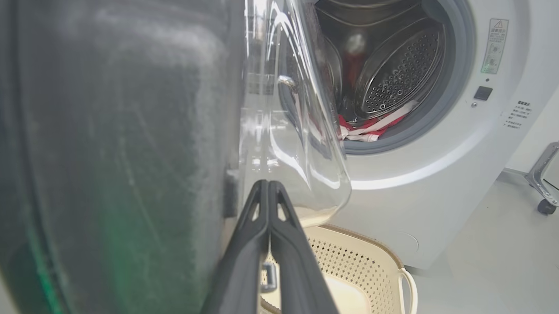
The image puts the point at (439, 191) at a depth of 47.9cm.
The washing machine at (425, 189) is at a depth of 48.1cm.
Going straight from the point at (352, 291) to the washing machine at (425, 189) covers 25.1cm.
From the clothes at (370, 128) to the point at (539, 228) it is 80.2cm.
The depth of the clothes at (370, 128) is 49.0cm.
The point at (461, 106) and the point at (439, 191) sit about 15.8cm from each other.
